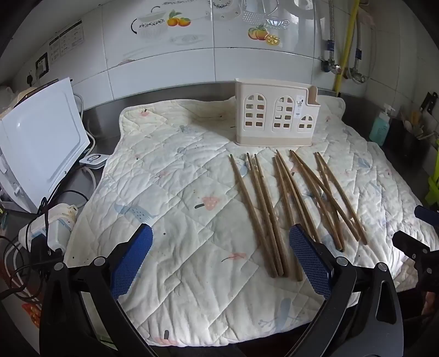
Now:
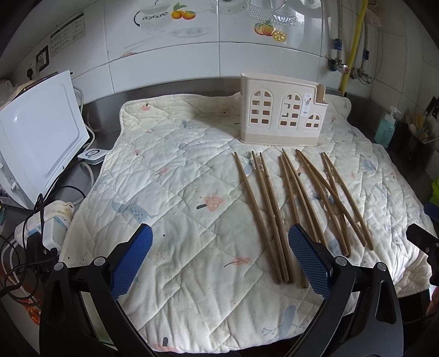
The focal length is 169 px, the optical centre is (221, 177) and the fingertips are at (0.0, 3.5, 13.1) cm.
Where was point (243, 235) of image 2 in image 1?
[239, 232]
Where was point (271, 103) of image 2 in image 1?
[264, 107]
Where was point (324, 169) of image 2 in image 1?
[317, 168]
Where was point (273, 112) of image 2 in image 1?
[266, 114]
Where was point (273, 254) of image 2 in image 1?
[267, 249]
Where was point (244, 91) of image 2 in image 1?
[239, 96]
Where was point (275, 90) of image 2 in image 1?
[267, 94]
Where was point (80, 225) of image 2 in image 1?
[84, 227]
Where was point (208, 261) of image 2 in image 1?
[206, 256]
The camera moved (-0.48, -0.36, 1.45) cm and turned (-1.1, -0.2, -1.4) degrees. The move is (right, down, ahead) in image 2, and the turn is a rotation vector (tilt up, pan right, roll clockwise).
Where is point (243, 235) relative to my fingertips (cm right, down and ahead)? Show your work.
Same point in image 1: (239, 232)
Lens distortion: small
With the camera's turn undone = (239, 232) rotated by (1.1, 0.2, 1.4) degrees = (238, 229)
Shift in y = 229 - 235 = -6 px, too small to triangulate
Depth by eye ~ 20.1 cm
Right of the camera ~ 2.8 cm
Down from the camera ~ 7.2 cm
From the fingertips = (right, down, depth) - fingertips = (2.8, 7.2, 20.1) - (0.0, 3.5, 13.1) = (2.8, 3.7, 7.0) cm
Would closing now pinch that exact spot? no
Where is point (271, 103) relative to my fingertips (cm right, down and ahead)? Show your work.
Same point in image 1: (264, 107)
Lens distortion: too large to triangulate
Depth by eye ~ 29.3 cm
Right of the camera ~ 9.6 cm
Down from the camera ~ -14.1 cm
From the fingertips = (right, down, depth) - fingertips = (9.6, -14.1, 29.3) - (0.0, 3.5, 13.1) = (9.6, -17.6, 16.2) cm
Would closing now pinch that exact spot? no
